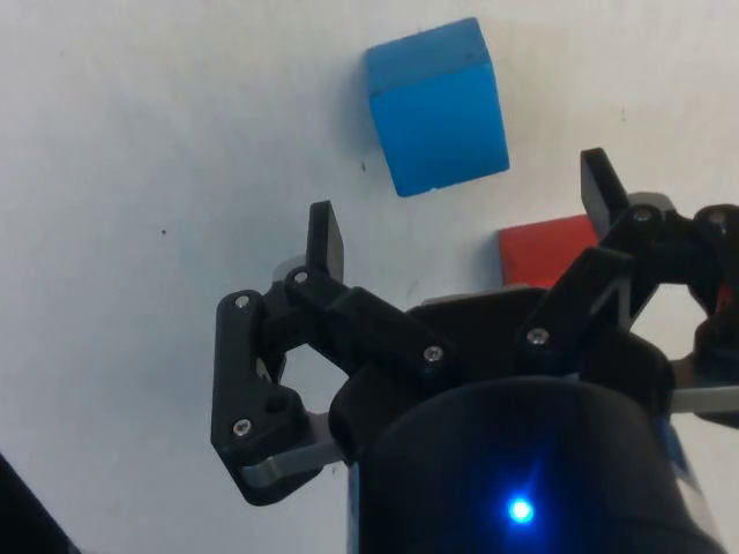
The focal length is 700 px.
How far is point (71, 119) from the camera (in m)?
0.333
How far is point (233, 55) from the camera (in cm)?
31.5
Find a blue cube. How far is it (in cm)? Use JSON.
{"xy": [434, 106], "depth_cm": 27.6}
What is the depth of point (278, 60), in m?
0.316
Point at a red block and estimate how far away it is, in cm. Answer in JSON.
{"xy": [537, 251], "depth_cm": 35.8}
